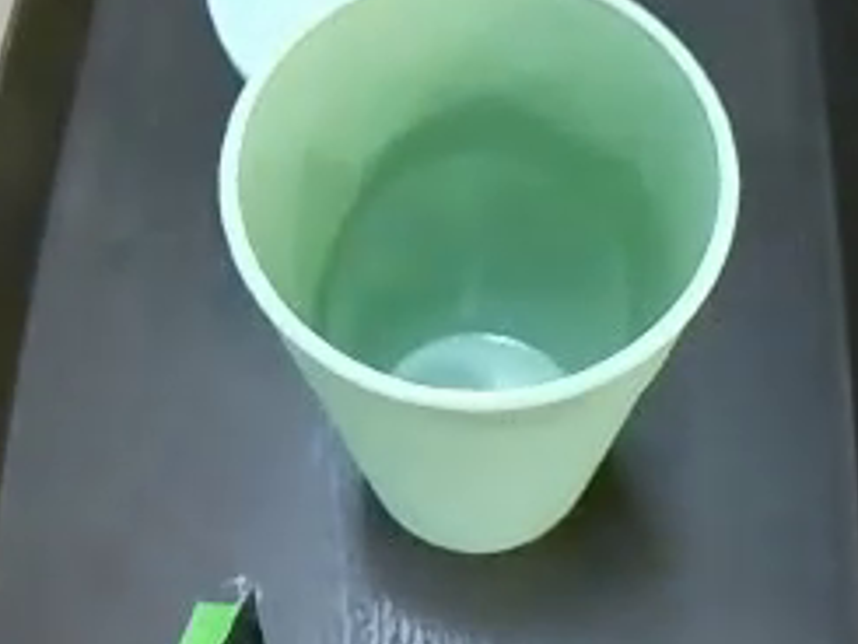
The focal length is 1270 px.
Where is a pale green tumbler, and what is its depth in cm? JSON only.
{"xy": [481, 176], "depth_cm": 28.8}
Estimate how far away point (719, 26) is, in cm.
42.4
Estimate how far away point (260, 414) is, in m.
0.352
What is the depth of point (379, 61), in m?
0.240
